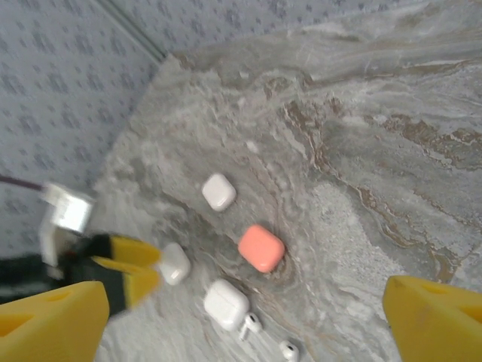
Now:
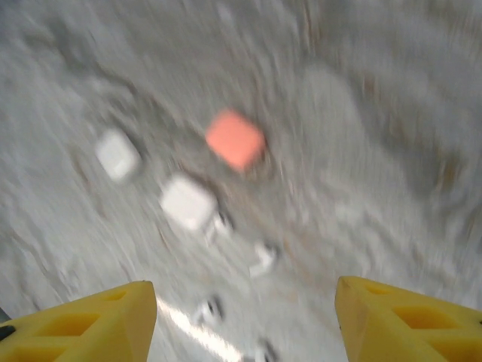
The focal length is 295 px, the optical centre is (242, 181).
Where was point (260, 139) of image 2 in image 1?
[281, 247]
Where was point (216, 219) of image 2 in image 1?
[248, 320]
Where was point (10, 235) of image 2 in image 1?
hidden
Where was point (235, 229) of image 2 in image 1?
[264, 328]
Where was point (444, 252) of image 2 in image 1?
hidden
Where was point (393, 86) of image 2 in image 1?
[385, 196]
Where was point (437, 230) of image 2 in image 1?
hidden
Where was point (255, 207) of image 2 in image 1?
[280, 306]
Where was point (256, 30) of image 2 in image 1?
[276, 159]
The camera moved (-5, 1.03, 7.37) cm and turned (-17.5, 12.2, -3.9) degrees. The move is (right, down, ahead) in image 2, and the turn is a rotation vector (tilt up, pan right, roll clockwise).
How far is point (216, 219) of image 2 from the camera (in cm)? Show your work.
In image 1: (248, 320)
Lens distortion: small
With the camera's turn undone = (248, 320) rotated by (17.5, -12.2, 3.9) degrees = (180, 221)
Shift in x = 180 - 216 = -36 px
Pixels from centre = 180 - 242 = -62 px
Depth = (focal length * move right - pixels from centre * move ahead) / shift = (295 * (-5) - (-62) * 7.37) / (-36) = (-1475 - (-456.94)) / (-36) = -1018.06 / (-36) = 28.3 cm
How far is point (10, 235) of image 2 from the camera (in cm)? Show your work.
In image 1: hidden, so can't triangulate
Depth by eye ~ 39.0 cm
